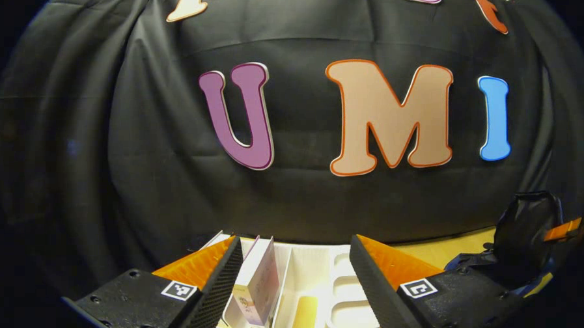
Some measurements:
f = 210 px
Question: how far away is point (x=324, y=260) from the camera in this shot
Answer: around 0.381 metres

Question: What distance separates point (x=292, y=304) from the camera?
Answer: around 0.372 metres

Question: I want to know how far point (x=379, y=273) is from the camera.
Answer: around 0.096 metres

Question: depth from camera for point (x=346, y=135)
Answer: around 0.459 metres

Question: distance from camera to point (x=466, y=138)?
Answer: around 0.416 metres

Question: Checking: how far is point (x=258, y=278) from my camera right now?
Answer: around 0.289 metres

